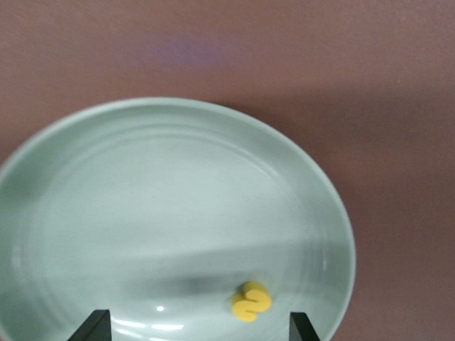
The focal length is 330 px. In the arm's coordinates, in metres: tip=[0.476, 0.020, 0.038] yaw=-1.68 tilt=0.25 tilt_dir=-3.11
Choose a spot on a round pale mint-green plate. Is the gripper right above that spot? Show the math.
Round pale mint-green plate: at (142, 206)
Going straight down, the gripper lands at: (203, 277)
Error right in the image ≈ -0.033 m
Error up in the image ≈ 0.049 m
Image right, in the arm's axes = (cos(yaw), sin(yaw)) = (cos(-1.68), sin(-1.68)) = (-0.109, -0.994)
Image up, in the arm's axes = (-sin(yaw), cos(yaw)) = (0.994, -0.109)
Move = error right × image right + error up × image up = -0.033 × (-0.109, -0.994) + 0.049 × (0.994, -0.109) = (0.052, 0.027) m
Target = tip + move = (0.476, 0.020) + (0.052, 0.027) = (0.528, 0.047) m
Distance to move = √(0.052² + 0.027²) = 0.059 m
Lined up (within 0.02 m)? 0.059 ≥ 0.02, so no
